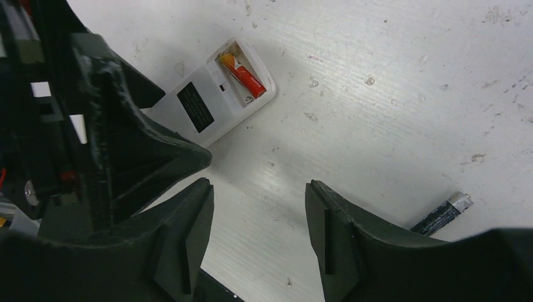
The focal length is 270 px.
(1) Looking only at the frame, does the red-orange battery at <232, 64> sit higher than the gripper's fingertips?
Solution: Yep.
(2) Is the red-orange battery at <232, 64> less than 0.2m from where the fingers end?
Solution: Yep.
